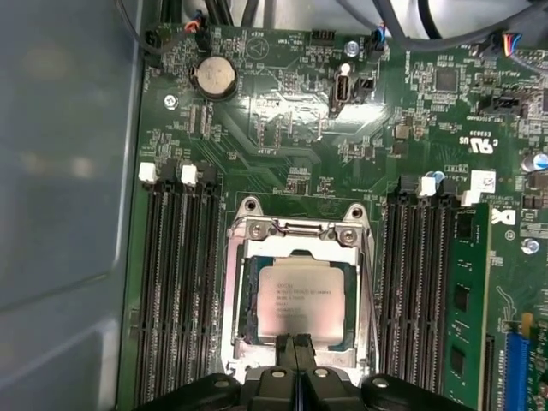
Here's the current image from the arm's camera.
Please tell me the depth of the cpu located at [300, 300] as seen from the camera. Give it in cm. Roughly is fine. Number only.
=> 17
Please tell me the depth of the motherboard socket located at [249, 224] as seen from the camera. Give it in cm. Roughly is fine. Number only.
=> 17
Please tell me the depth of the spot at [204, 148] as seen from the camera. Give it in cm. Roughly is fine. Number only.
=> 18
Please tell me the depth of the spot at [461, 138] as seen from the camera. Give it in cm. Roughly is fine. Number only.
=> 18
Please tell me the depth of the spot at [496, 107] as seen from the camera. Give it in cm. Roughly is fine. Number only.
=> 17
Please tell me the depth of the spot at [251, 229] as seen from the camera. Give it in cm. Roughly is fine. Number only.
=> 17
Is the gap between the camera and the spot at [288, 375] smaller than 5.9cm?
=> no
